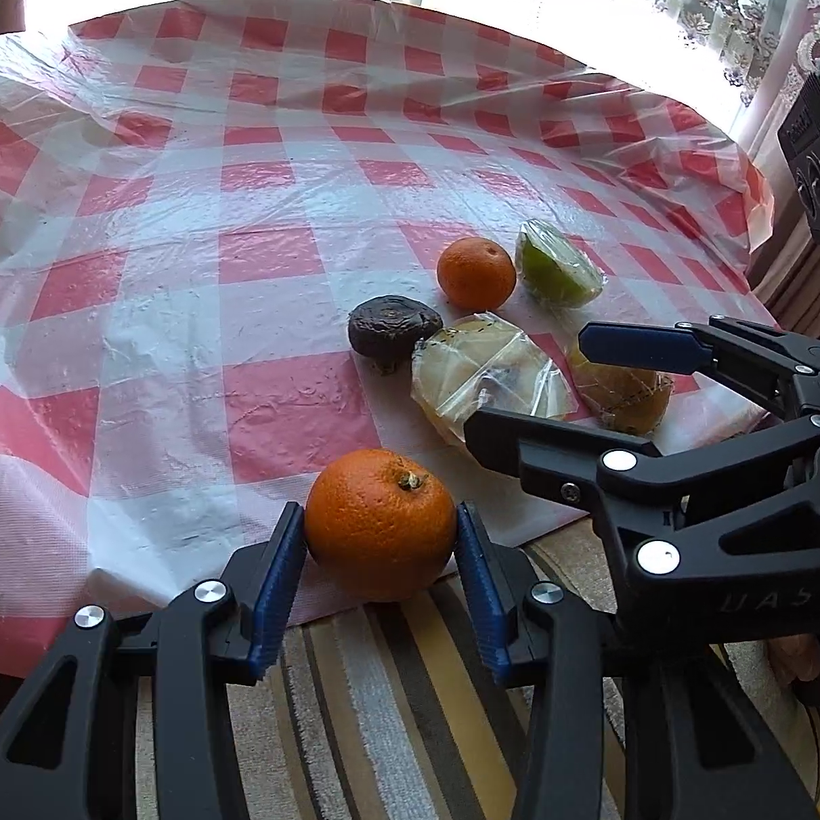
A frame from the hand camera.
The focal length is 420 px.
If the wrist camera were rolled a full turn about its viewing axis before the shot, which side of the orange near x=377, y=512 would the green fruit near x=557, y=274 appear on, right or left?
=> right
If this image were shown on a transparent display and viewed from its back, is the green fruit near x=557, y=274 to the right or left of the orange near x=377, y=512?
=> left
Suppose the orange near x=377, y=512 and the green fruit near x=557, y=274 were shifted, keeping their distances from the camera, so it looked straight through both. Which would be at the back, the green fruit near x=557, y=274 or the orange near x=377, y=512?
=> the green fruit
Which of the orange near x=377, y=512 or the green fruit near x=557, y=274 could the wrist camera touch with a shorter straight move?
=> the orange
